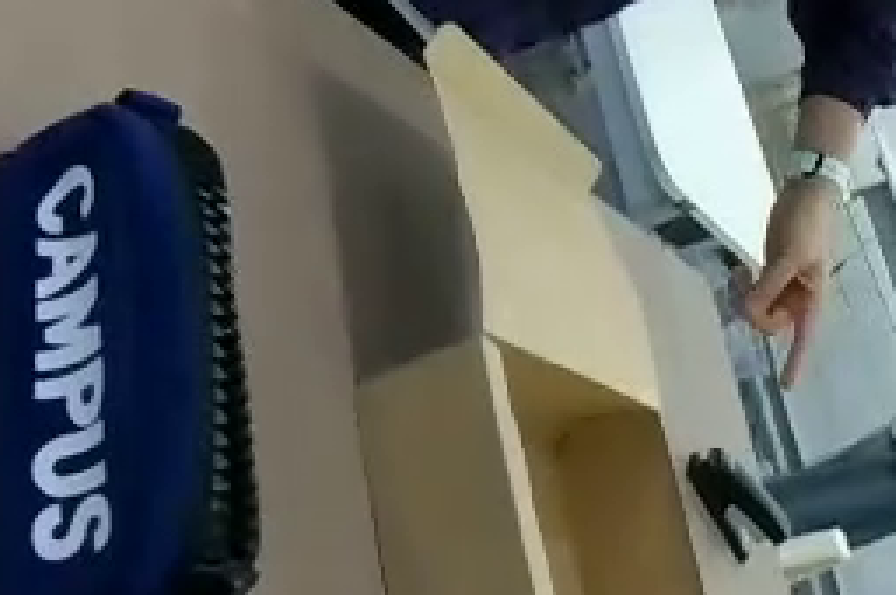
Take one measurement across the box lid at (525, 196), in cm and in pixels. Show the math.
Physical span ≈ 21.3 cm
Edges: (481, 52), (579, 373)
Apparent span = √((579 - 481)² + (373 - 52)²) = 336 px
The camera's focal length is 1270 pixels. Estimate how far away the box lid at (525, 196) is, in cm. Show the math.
Distance = focal length · physical span / apparent span = 1270 · 21.3 / 336 = 80.5 cm
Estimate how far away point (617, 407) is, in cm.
84.0
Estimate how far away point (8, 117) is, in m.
0.501
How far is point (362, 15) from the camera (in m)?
0.919
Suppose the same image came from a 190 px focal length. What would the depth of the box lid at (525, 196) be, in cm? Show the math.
Distance = focal length · physical span / apparent span = 190 · 21.3 / 336 = 12.0 cm
